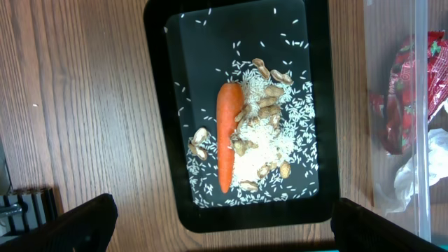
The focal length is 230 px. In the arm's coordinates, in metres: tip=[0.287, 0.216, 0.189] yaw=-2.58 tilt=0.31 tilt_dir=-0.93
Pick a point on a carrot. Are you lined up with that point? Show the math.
Carrot: at (231, 96)
Where the gripper would land: (228, 135)
Offset right in the picture ~ 0.004 m
Offset up in the picture ~ 0.044 m
Picture right, in the arm's axes = (cos(yaw), sin(yaw)) = (cos(-2.58), sin(-2.58)) = (-0.846, -0.533)
Picture up, in the arm's axes = (-sin(yaw), cos(yaw)) = (0.533, -0.846)
Move = offset right * picture right + offset up * picture up = 0.004 * (-0.846, -0.533) + 0.044 * (0.533, -0.846) = (0.020, -0.039) m
Goal = tip + move = (0.287, 0.216) + (0.020, -0.039) = (0.307, 0.177) m
Distance to move = sqrt(0.020**2 + (-0.039)**2) = 0.044 m
Lined up (within 0.02 m)? 0.044 >= 0.02, so no
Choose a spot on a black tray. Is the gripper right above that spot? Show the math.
Black tray: at (309, 210)
Where the gripper would land: (228, 135)
Offset right in the picture ~ 0.106 m
Offset up in the picture ~ -0.102 m
Picture right, in the arm's axes = (cos(yaw), sin(yaw)) = (cos(-2.58), sin(-2.58)) = (-0.846, -0.533)
Picture up, in the arm's axes = (-sin(yaw), cos(yaw)) = (0.533, -0.846)
Move = offset right * picture right + offset up * picture up = 0.106 * (-0.846, -0.533) + (-0.102) * (0.533, -0.846) = (-0.144, 0.030) m
Goal = tip + move = (0.287, 0.216) + (-0.144, 0.030) = (0.143, 0.246) m
Distance to move = sqrt((-0.144)**2 + 0.030**2) = 0.147 m
Lined up (within 0.02 m)? 0.147 >= 0.02, so no
